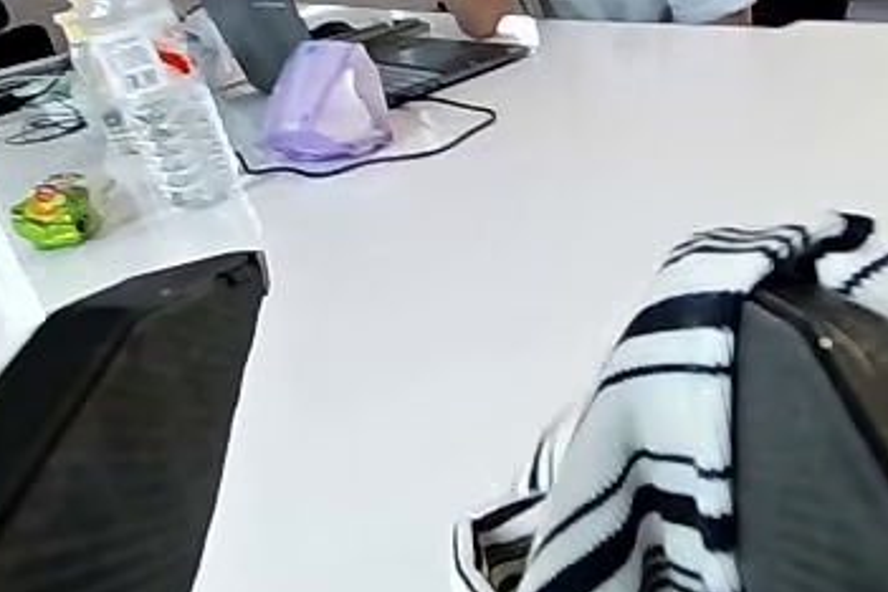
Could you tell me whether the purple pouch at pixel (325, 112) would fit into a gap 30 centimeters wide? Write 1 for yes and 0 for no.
1

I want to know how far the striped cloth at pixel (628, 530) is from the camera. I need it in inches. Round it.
4 inches.

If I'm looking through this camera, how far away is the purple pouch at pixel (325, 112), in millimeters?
638 millimeters.

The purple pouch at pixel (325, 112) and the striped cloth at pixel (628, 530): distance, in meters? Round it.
0.59 meters.

